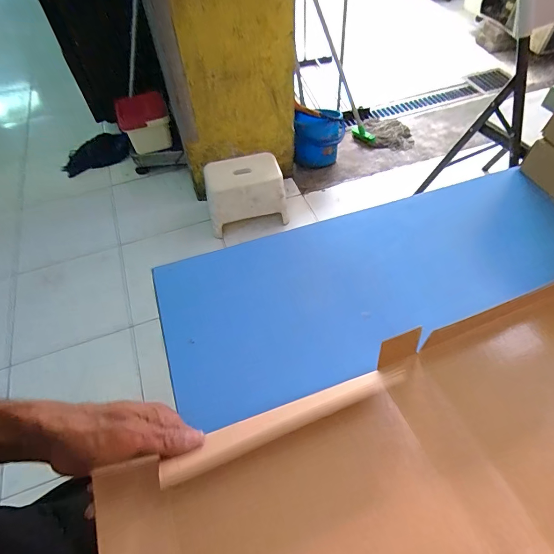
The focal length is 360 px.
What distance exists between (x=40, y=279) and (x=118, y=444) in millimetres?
1488

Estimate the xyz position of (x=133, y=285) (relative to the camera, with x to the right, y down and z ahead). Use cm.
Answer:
(-56.5, 3.4, 143.0)

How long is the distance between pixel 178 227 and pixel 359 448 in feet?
4.609

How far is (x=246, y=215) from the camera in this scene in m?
1.482

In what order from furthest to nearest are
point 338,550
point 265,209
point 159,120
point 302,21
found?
point 302,21 → point 159,120 → point 265,209 → point 338,550

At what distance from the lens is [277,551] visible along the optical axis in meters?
0.267

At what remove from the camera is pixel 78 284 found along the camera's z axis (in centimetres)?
146.1

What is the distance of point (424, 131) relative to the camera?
6.797 ft

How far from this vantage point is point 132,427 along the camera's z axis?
0.923 feet

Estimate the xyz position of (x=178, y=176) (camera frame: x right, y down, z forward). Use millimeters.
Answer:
(-488, -499, 1796)

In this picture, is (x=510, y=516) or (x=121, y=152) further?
(x=121, y=152)

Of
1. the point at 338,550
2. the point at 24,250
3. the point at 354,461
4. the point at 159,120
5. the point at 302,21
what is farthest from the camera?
the point at 302,21

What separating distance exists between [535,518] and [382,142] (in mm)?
1976

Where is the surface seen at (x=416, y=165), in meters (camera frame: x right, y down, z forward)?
(0.670, -0.537, 1.747)

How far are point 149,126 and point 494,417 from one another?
1741mm

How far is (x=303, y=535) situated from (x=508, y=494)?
0.179 m

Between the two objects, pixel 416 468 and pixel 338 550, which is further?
pixel 416 468

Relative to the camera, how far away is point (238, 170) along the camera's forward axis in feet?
4.713

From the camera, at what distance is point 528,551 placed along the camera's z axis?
0.282 m

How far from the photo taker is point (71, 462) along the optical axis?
288mm

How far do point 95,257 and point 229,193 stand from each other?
0.640 metres

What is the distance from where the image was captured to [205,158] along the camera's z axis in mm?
1522

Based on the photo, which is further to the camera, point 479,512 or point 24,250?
point 24,250
